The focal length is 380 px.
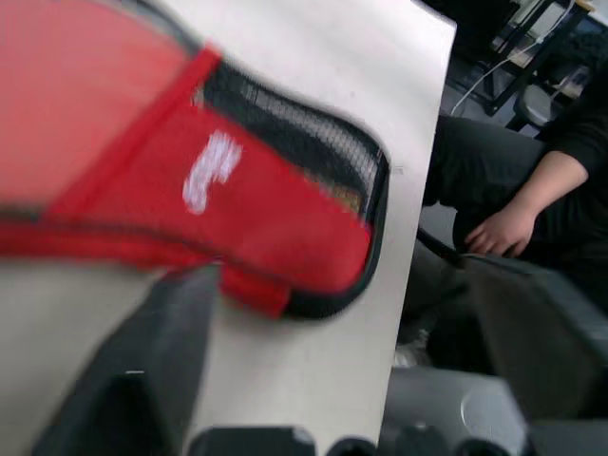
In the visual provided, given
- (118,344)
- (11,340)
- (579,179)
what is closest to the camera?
(118,344)

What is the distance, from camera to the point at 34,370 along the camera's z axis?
0.105m

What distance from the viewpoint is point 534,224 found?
2.567ft

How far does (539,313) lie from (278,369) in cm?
8.9

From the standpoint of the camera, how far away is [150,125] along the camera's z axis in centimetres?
15.4

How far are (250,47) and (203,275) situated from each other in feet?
0.628

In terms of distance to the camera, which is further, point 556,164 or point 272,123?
point 556,164

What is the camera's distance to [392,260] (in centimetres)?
18.8

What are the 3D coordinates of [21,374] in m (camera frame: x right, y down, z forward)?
(-0.080, 0.041, 0.104)

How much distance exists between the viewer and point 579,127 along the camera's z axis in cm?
77.8

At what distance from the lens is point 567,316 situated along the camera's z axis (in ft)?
0.220

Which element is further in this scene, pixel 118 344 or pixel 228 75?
pixel 228 75

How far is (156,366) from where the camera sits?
0.207 feet

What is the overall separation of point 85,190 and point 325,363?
0.107m

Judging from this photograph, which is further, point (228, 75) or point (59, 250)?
point (228, 75)

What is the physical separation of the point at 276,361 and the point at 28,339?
0.255 feet

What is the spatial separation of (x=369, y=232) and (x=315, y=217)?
2.8 cm

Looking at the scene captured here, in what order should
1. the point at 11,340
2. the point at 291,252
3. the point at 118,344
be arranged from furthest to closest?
the point at 291,252
the point at 11,340
the point at 118,344

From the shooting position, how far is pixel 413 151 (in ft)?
0.812

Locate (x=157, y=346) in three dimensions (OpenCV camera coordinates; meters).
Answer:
(-0.025, 0.020, 0.064)

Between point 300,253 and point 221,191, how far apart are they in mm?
41

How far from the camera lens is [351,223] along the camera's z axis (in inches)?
6.78

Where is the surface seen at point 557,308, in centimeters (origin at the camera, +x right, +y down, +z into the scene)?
(4.8, 1.5, 7.0)
